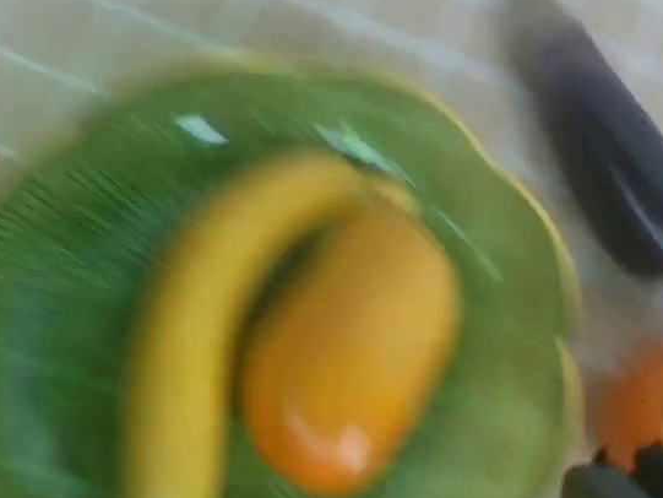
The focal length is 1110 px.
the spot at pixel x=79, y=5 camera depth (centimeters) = 45.5
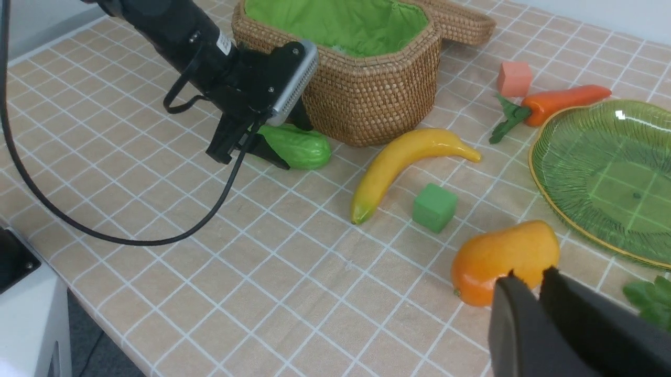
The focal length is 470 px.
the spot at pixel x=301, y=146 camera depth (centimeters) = 56.1
